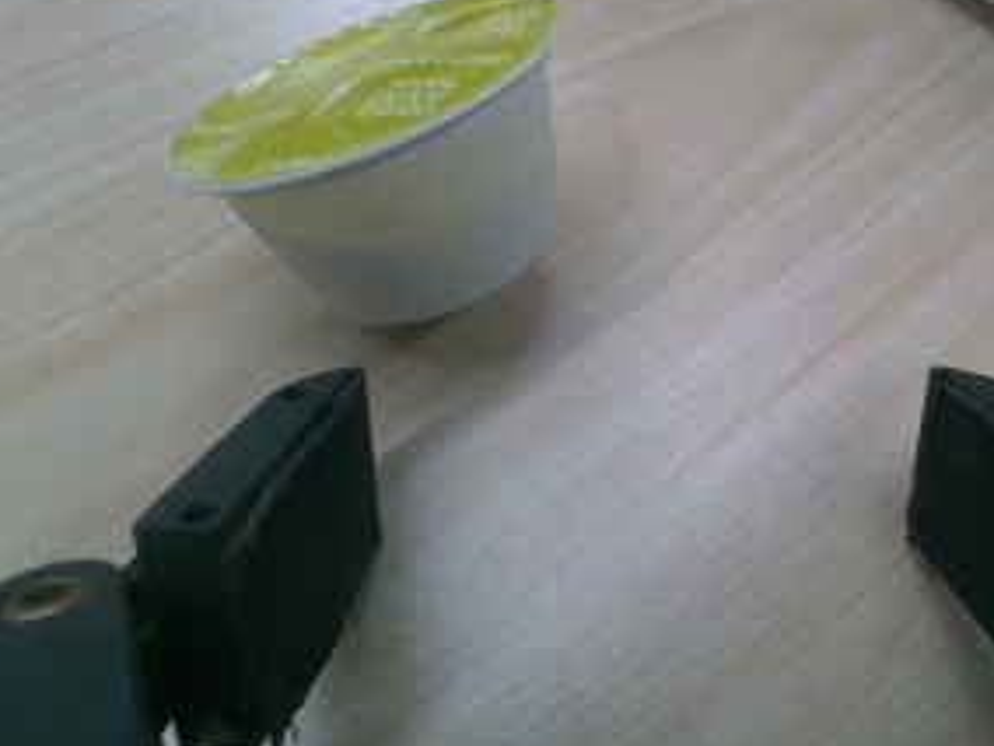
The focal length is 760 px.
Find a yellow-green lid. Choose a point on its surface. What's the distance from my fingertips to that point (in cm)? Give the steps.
Where the fingertips would meet: pixel (635, 418), depth ≈ 11.4 cm
Yellow-green lid: pixel (397, 75), depth ≈ 9.4 cm
Ahead = object depth - fingertip depth = 9.4 - 11.4 = -2.0 cm
Right of the fingertips ≈ -3.1 cm
Down from the fingertips ≈ -4.4 cm
Distance = sqrt(ahead^2 + right^2 + down^2) = sqrt((-2.0)^2 + (-3.1)^2 + (-4.4)^2) = 5.7 cm
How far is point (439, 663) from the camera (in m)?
0.098
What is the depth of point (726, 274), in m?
0.128
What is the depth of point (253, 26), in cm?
15.8
